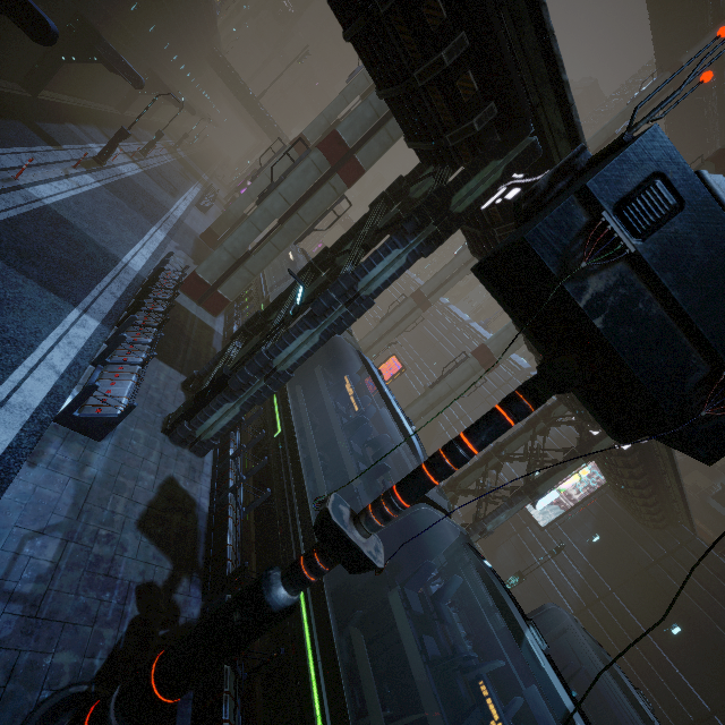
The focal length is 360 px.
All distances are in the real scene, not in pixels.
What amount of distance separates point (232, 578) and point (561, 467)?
1472cm

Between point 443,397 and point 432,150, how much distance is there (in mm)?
19085

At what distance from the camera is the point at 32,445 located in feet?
23.0

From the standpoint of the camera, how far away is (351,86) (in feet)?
78.0

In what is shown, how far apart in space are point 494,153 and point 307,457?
31.5 ft

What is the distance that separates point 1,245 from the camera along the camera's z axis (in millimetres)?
10031

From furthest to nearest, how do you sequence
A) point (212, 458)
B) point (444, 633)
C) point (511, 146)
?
1. point (444, 633)
2. point (212, 458)
3. point (511, 146)

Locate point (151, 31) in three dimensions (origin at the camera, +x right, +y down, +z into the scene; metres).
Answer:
(-16.14, -25.31, 27.69)

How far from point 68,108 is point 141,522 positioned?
2828cm

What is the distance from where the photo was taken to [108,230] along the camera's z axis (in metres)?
15.7

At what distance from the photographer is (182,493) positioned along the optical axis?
911 centimetres

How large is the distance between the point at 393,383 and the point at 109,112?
38992mm

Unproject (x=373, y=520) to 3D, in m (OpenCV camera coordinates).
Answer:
(0.11, 1.66, 3.81)

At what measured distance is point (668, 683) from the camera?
1952 cm

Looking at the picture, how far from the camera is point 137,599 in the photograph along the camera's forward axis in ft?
21.7

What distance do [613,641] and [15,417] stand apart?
30609 millimetres

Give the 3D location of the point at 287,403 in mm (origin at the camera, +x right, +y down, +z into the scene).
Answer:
(-2698, 1481, 12984)

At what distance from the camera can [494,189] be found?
8.88 m

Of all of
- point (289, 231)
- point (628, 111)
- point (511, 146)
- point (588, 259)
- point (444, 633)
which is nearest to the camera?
point (588, 259)

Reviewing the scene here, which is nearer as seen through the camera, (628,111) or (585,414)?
(585,414)

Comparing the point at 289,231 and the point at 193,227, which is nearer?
the point at 289,231

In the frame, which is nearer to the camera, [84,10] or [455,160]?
[455,160]

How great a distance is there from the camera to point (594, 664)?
2161 cm
